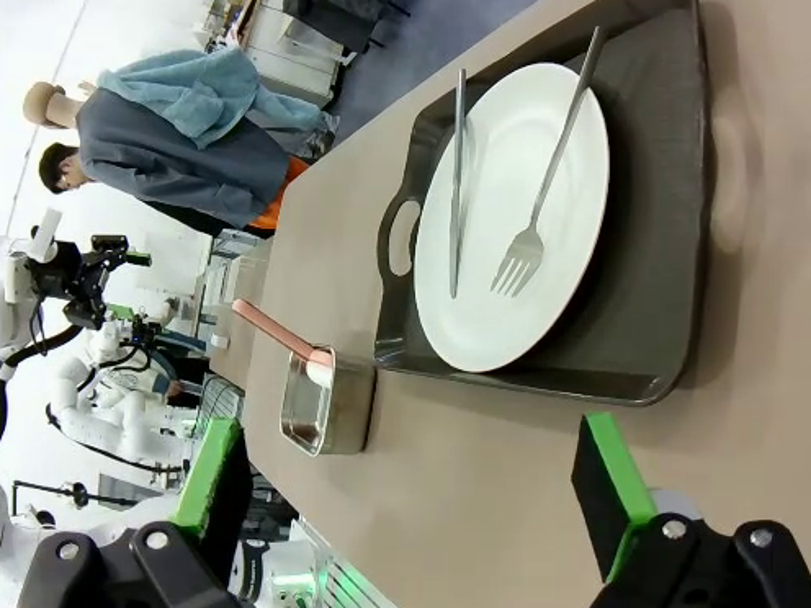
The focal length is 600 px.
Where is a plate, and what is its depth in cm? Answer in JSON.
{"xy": [514, 221], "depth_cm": 46.6}
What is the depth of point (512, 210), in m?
0.47
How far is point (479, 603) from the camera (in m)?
0.41
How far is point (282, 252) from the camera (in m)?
1.19
